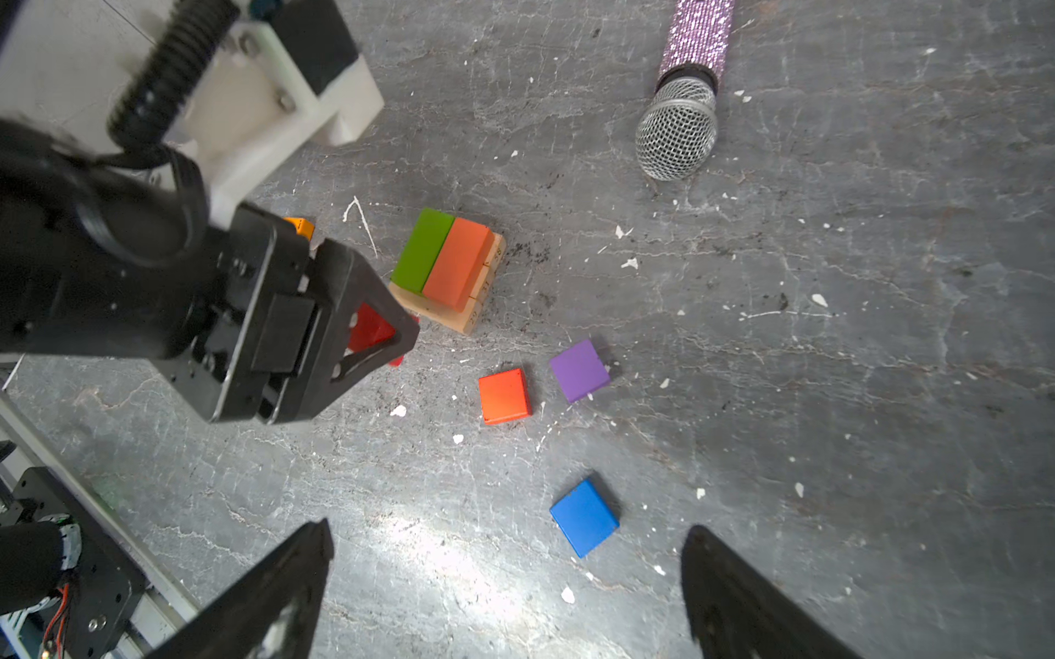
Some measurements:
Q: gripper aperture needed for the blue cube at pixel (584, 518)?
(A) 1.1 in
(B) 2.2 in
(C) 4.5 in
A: A
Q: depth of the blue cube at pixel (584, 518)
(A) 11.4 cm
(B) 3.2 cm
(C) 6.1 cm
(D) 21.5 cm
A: D
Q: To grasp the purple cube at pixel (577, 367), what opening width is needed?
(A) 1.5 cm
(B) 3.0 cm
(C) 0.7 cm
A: B
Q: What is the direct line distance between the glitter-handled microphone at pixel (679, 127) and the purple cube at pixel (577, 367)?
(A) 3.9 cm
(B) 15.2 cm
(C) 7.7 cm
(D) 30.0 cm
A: B
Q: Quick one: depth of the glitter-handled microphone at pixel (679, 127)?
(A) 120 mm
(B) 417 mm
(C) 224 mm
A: C
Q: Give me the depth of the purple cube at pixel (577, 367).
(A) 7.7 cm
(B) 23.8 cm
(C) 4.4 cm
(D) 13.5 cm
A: B
